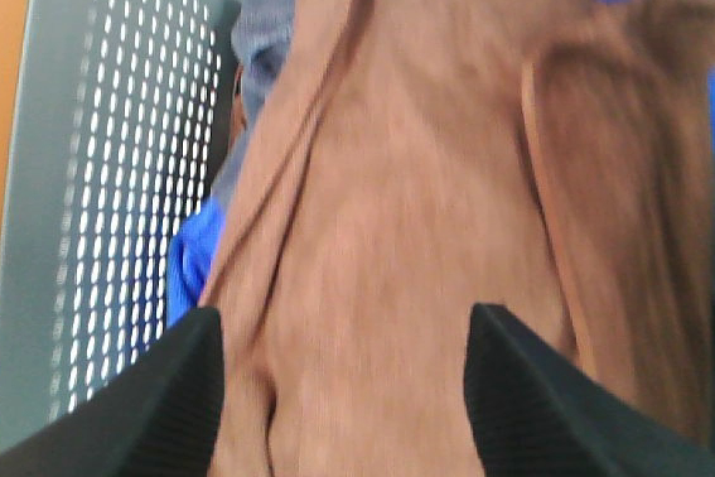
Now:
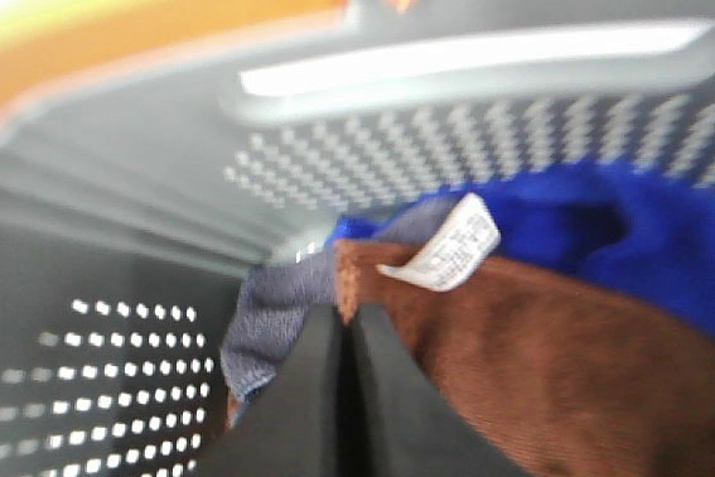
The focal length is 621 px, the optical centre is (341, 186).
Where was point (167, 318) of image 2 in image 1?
[188, 6]
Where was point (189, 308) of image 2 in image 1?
[204, 6]
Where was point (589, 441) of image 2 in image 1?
[492, 54]
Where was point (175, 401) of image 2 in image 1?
[196, 76]
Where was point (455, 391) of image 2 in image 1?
[405, 31]
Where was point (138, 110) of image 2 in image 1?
out of view
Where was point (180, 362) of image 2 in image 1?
[199, 47]
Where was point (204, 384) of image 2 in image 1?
[216, 73]
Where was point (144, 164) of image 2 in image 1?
out of view
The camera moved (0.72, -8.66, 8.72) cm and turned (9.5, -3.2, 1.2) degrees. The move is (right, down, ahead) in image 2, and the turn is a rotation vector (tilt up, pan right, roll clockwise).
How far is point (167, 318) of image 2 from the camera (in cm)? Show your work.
Match in image 1: (188, 6)
Lens distortion: small
Corrected for the turn = (188, 6) rotated by (-9.5, 3.2, -1.2) degrees = (226, 118)
Parallax in y = 118 - 318 = -200 px
Pixels from centre = 118 - 186 = -68 px
Depth = (focal length * move down - pixels from centre * move ahead) / parallax = (621 * (-8.66) - (-68) * 8.72) / (-200) = (-5377.86 - (-592.96)) / (-200) = -4784.9 / (-200) = 23.9 cm
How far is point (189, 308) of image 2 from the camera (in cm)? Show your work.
Match in image 1: (204, 6)
Lens distortion: small
Corrected for the turn = (204, 6) rotated by (-9.5, 3.2, -1.2) degrees = (241, 117)
Parallax in y = 117 - 308 = -191 px
Pixels from centre = 117 - 186 = -69 px
Depth = (focal length * move down - pixels from centre * move ahead) / parallax = (621 * (-8.66) - (-69) * 8.72) / (-191) = (-5377.86 - (-601.68)) / (-191) = -4776.18 / (-191) = 25.0 cm
